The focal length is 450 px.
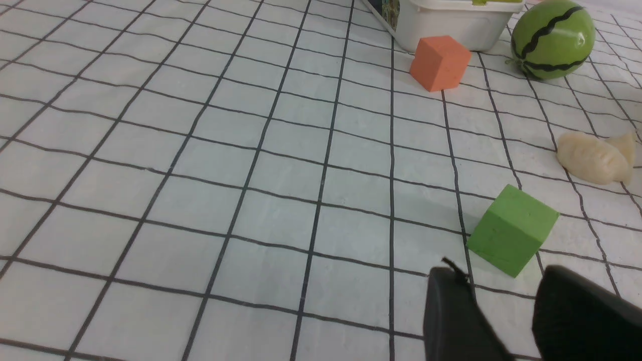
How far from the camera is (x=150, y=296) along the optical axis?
22.5 cm

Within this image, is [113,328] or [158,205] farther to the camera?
[158,205]

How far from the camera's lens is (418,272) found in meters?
0.27

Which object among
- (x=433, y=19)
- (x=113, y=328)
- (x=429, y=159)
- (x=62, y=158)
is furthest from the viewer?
(x=433, y=19)

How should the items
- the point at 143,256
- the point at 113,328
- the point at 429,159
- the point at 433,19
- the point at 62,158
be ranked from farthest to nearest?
1. the point at 433,19
2. the point at 429,159
3. the point at 62,158
4. the point at 143,256
5. the point at 113,328

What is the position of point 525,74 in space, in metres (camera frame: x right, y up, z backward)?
(0.214, 0.119, -0.484)

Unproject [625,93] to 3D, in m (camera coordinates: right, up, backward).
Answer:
(0.333, 0.103, -0.503)

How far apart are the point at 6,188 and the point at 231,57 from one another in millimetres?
210

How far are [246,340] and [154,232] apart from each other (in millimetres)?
82

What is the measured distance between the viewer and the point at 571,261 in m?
0.30

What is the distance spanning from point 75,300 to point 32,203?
0.07 metres

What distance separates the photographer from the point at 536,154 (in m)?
0.38

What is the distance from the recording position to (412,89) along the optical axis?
418 millimetres

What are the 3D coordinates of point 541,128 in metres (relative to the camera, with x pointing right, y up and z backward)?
(0.197, 0.052, -0.412)

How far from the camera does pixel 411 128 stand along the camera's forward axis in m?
0.38

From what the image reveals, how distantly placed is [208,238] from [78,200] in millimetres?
77

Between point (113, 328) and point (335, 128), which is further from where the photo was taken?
point (335, 128)

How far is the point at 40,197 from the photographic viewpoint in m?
0.26

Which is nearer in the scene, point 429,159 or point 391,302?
point 391,302

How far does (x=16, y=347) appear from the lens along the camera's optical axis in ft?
0.64

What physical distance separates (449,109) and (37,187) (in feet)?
1.05

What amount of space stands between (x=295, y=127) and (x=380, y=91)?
10.2 cm

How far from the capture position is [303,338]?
22.5 centimetres
